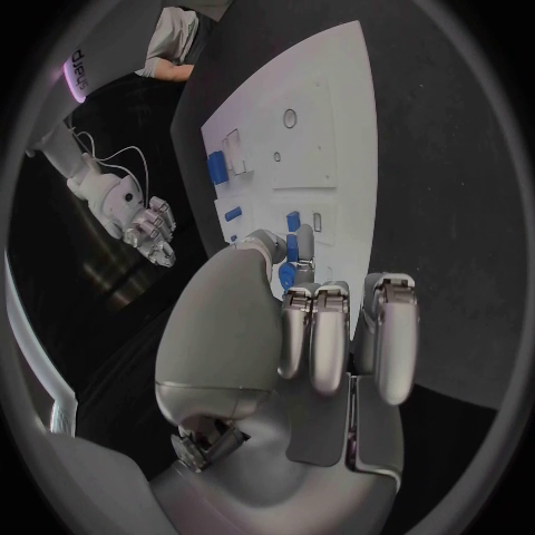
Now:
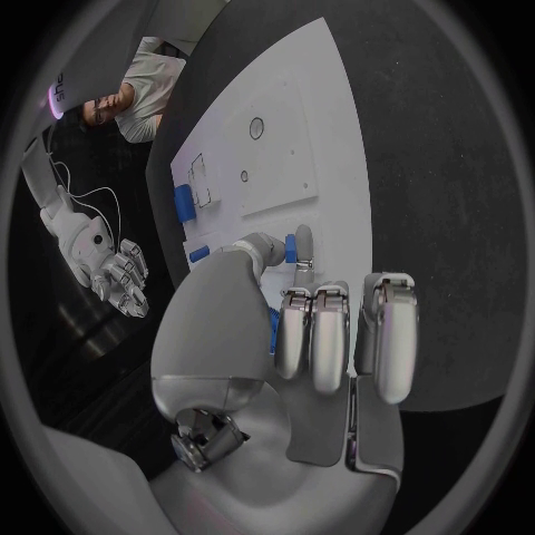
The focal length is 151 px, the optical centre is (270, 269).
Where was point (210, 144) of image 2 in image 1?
[244, 119]
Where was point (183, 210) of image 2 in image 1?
[217, 173]
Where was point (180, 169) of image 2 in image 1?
[212, 136]
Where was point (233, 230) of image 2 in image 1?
[264, 197]
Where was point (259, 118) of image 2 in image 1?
[292, 110]
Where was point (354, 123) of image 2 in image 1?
[373, 135]
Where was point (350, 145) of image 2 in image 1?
[367, 154]
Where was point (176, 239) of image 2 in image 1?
[207, 195]
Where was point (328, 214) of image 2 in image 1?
[343, 203]
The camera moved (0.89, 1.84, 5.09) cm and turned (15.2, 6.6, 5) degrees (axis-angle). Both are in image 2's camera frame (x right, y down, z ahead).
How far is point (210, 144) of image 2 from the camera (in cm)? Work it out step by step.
Match in image 1: (244, 119)
Lens distortion: too large to triangulate
Depth by eye ≈ 19.5 cm
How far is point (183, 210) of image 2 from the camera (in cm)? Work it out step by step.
Match in image 1: (217, 173)
Lens distortion: too large to triangulate
Depth by eye ≈ 25.2 cm
